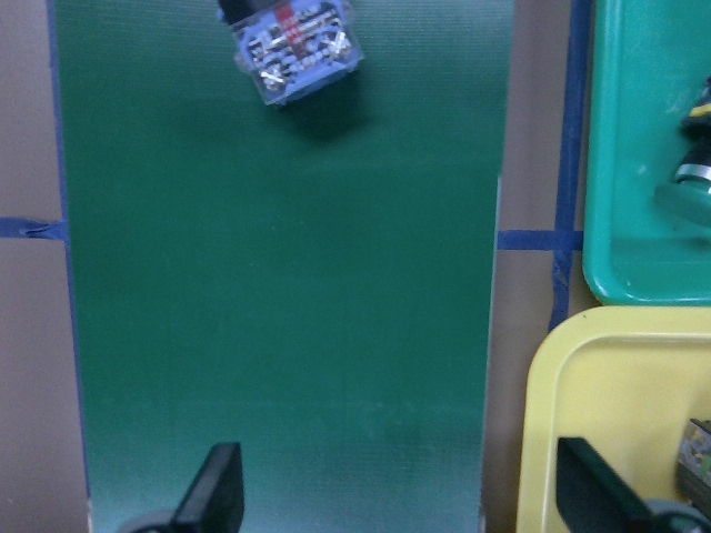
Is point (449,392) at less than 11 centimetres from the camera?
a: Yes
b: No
b: No
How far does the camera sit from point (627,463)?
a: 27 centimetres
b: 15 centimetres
a: 27 centimetres
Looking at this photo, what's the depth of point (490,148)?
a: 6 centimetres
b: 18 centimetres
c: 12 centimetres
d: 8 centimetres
b: 18 centimetres
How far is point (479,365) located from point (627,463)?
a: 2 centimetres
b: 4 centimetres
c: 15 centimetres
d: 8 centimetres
c: 15 centimetres
